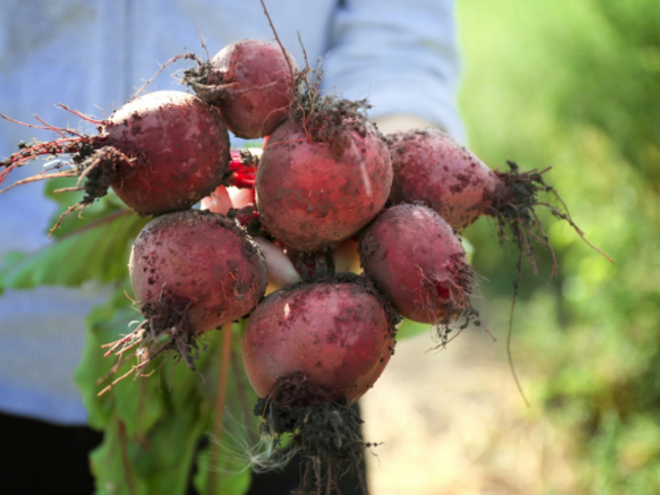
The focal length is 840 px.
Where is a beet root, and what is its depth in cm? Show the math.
Pixel: (190, 281)
Edges: (132, 370), (234, 223)
Size in pixels = √((234 - 132)² + (370 - 223)²) = 179 px
True size ≈ 7.6 cm
Distance = focal length · true size / size in pixels = 840 · 7.6 / 179 = 35.7 cm
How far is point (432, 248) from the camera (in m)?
0.377
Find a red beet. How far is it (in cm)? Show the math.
Pixel: (471, 188)
Edges: (390, 151), (606, 256)
Size in pixels = √((606 - 390)² + (256 - 151)²) = 240 px
True size ≈ 11.9 cm
Distance = focal length · true size / size in pixels = 840 · 11.9 / 240 = 41.6 cm
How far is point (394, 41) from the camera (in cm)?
59.5
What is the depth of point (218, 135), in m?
0.366
